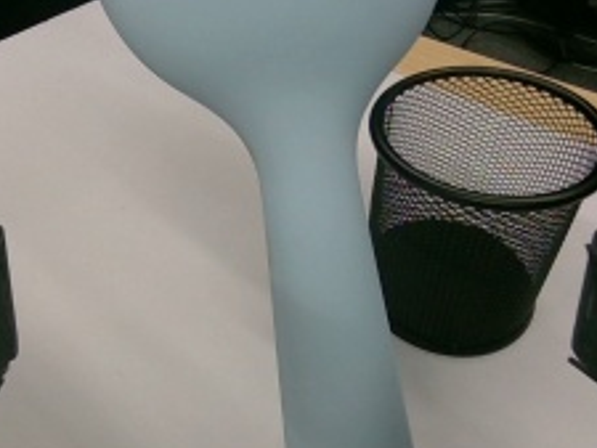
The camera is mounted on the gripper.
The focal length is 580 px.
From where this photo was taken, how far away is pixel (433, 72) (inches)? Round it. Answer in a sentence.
From the viewpoint of this photo, pixel (433, 72) is 10 inches away.
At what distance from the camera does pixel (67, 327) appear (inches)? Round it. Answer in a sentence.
Measured from the camera, pixel (67, 327) is 11 inches away.
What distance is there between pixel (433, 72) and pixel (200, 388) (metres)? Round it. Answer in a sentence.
The segment joining pixel (433, 72) and pixel (200, 388) has a length of 0.17 metres.
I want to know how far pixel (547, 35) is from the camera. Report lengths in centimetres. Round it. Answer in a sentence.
The range from the camera to pixel (547, 35) is 177 centimetres.
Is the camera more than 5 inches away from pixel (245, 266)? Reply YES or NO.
YES
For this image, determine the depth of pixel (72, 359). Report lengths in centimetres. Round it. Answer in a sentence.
The depth of pixel (72, 359) is 26 centimetres.
